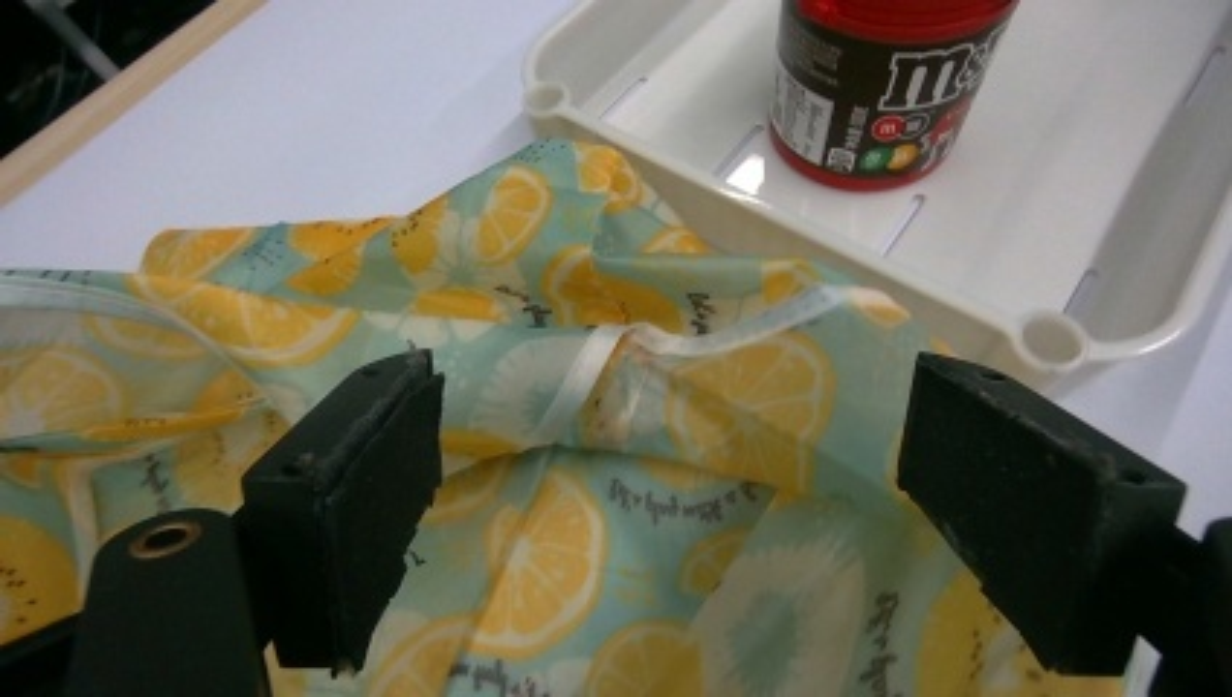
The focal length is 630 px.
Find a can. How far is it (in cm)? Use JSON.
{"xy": [884, 59], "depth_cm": 17.1}
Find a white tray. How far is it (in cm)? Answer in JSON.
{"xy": [1050, 248], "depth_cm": 20.1}
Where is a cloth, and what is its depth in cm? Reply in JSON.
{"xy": [672, 544], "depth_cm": 16.7}
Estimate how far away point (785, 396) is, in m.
0.144
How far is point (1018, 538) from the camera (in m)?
0.074
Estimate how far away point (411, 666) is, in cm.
16.2
